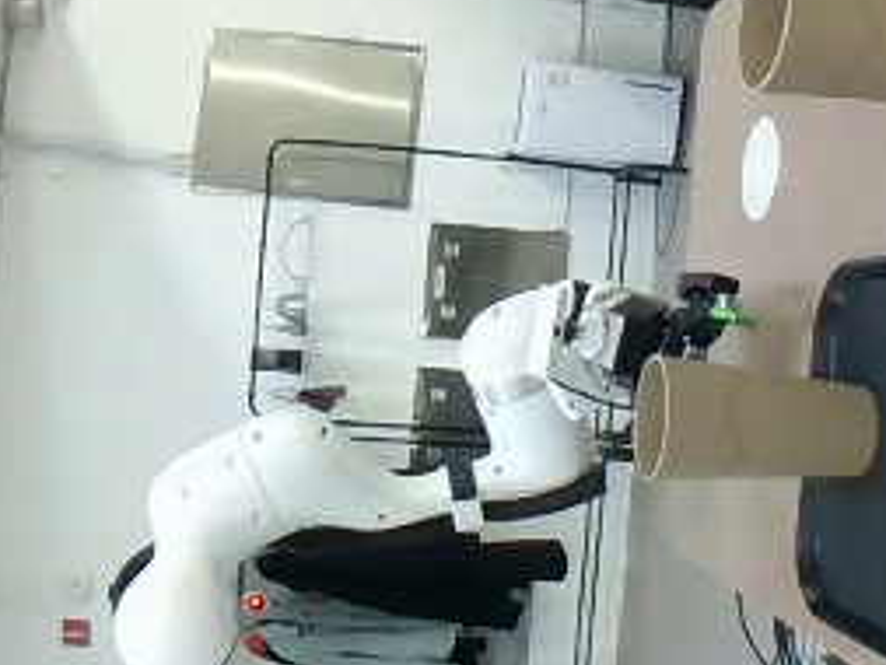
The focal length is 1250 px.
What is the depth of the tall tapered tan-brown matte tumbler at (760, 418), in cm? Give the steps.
Actual size ≈ 16.8 cm
Endpoints: (639, 418), (877, 418)
Size in pixels = 877 - 639 = 238 px
Depth = focal length * actual size / size in pixels = 1250 * 16.8 / 238 = 88.2 cm
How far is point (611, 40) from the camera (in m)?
4.701
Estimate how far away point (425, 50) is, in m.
4.611
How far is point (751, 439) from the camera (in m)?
0.830
